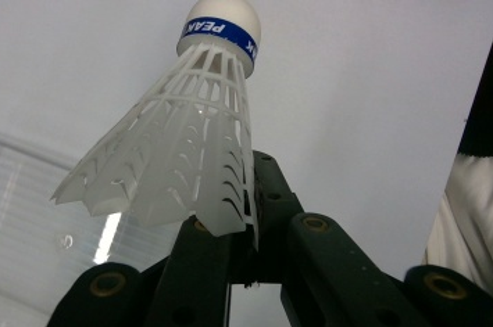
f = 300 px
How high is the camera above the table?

The camera is at 281 mm.

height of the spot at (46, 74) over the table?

Its height is 0 mm.

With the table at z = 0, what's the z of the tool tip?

The drop is 167 mm.

